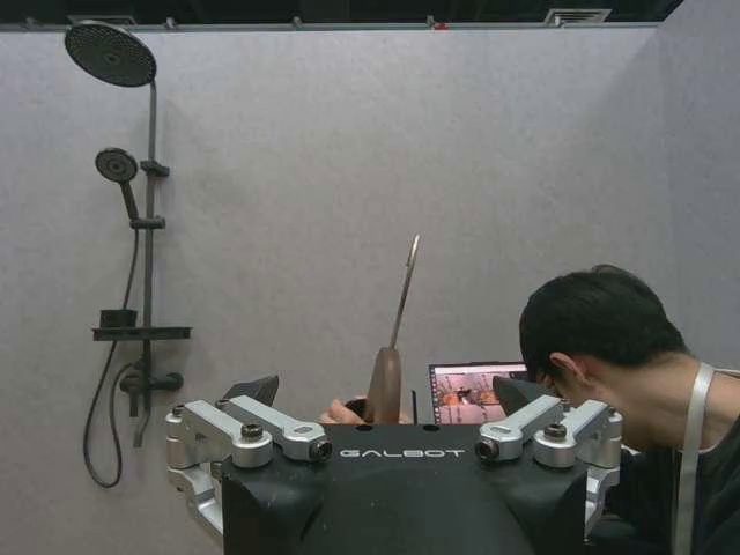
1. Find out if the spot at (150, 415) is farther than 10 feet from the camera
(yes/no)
No.
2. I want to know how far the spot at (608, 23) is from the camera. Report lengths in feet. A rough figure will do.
12 feet.
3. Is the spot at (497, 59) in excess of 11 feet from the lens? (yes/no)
No.
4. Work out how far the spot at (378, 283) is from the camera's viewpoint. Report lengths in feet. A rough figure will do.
5 feet.
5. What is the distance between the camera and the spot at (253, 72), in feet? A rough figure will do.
5 feet.
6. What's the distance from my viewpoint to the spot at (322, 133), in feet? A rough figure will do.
5 feet.
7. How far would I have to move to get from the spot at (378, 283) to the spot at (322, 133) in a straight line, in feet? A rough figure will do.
2 feet.
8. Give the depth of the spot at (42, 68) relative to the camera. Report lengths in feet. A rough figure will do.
5 feet.
